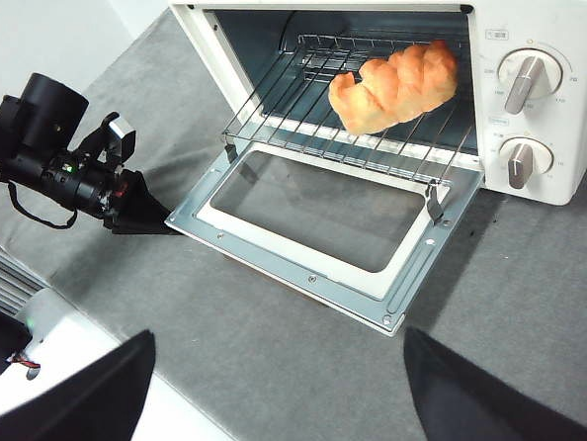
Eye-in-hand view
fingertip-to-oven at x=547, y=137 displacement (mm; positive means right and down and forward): (+183, -24, +205)
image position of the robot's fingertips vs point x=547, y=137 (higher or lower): lower
